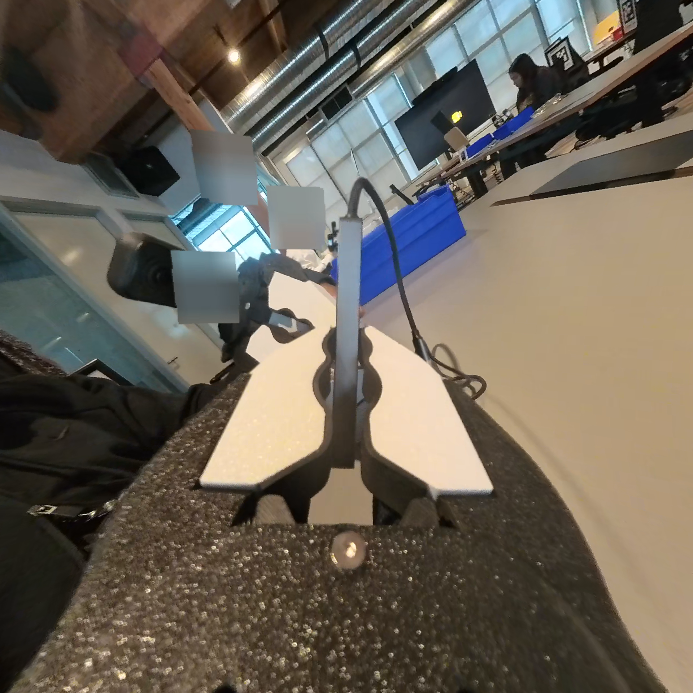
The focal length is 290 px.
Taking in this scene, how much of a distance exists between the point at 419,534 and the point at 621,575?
0.391ft

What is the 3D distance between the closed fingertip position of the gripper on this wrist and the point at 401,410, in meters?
0.071

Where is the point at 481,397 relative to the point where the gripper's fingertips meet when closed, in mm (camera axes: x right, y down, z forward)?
(102, 49, 77)

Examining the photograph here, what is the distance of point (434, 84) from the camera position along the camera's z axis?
4.710 m

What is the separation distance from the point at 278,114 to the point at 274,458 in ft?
19.024

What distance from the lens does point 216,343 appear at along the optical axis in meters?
3.375

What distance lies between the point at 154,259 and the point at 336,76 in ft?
19.341

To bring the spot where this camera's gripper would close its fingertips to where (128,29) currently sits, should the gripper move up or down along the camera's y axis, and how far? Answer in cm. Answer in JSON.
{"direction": "up", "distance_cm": 250.7}

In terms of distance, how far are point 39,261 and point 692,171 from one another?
3143 mm

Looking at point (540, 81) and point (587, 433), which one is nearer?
point (587, 433)

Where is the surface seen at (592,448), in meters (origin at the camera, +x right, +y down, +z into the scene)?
(0.125, 0.052, 0.148)

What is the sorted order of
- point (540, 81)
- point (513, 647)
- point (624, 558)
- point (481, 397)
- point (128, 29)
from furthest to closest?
point (540, 81) → point (128, 29) → point (481, 397) → point (624, 558) → point (513, 647)

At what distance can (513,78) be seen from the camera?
3021mm

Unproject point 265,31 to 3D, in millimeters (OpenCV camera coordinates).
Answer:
(-1015, -3926, 3624)

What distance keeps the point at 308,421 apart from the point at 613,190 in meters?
0.492

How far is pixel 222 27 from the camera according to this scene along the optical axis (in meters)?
3.182

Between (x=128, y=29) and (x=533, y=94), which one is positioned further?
(x=533, y=94)

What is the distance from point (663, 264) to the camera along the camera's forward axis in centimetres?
21.6

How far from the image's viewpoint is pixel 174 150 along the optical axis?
3.846 metres

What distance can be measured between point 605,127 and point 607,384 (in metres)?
3.024

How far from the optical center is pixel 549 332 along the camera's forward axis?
0.231 m

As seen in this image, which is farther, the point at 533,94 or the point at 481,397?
the point at 533,94

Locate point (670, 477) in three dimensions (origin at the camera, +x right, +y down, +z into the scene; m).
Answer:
(0.135, 0.055, 0.121)

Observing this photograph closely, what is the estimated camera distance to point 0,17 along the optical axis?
2.004 m

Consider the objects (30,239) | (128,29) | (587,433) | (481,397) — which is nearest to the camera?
(587,433)

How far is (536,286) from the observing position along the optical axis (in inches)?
11.54

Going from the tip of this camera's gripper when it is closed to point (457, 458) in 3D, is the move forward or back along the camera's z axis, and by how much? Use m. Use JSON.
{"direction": "back", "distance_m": 0.075}
